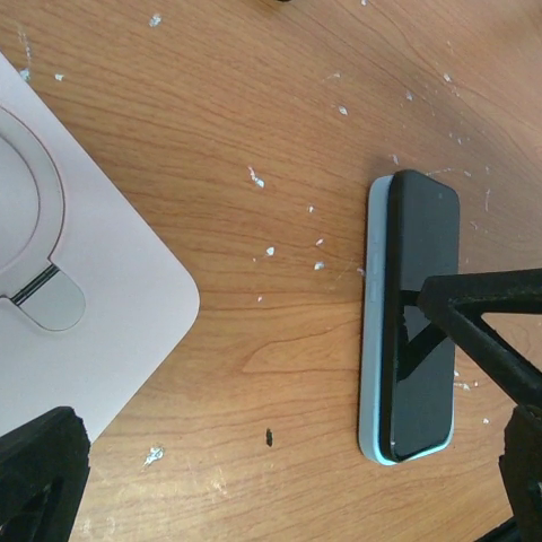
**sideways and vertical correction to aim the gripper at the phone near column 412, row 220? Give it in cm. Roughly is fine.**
6 cm right, 0 cm up.

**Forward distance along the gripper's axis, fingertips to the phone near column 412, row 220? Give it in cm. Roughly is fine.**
15 cm.

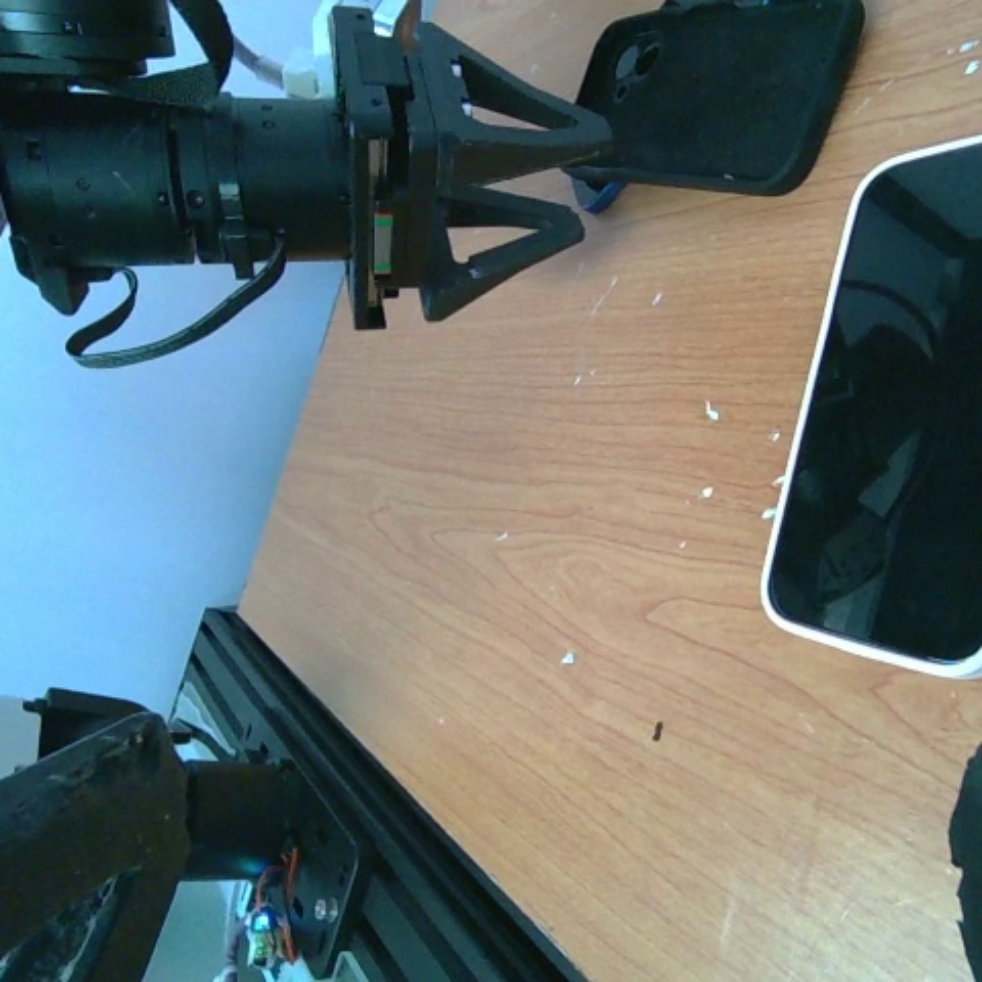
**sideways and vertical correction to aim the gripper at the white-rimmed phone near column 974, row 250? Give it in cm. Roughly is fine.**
11 cm right, 3 cm up.

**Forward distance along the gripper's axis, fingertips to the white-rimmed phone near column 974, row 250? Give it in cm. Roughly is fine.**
16 cm.

